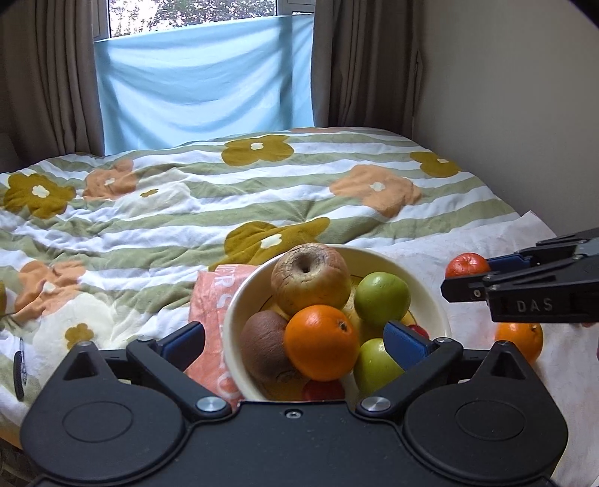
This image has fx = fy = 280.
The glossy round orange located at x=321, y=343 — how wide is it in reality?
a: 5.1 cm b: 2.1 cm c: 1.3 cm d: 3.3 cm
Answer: a
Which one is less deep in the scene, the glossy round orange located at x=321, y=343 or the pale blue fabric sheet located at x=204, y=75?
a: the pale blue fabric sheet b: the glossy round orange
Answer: b
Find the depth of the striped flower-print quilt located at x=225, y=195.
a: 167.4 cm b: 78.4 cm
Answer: b
